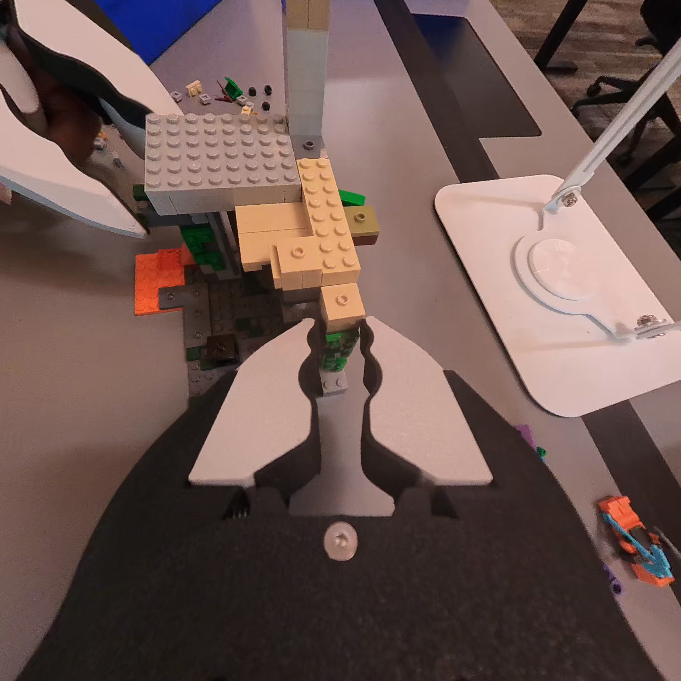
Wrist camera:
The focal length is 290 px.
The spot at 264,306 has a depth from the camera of 8.0 inches.
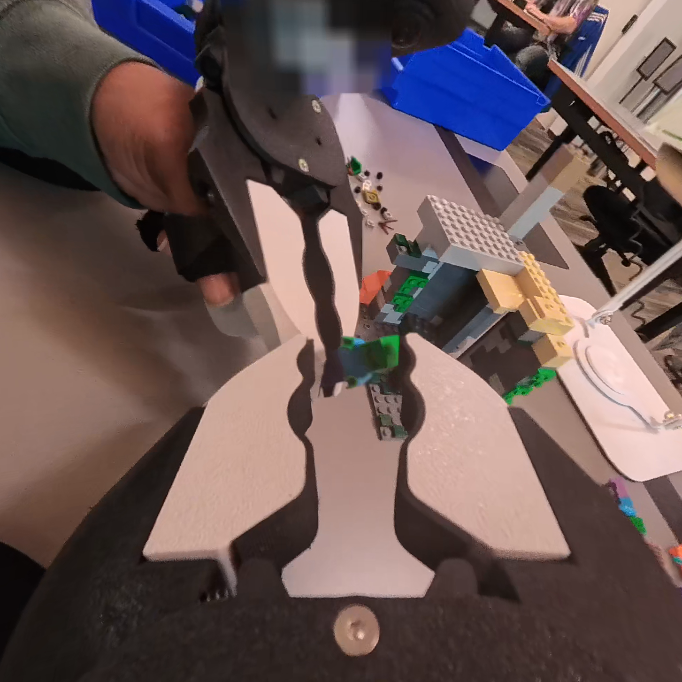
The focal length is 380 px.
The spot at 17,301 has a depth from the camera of 8.0 inches.
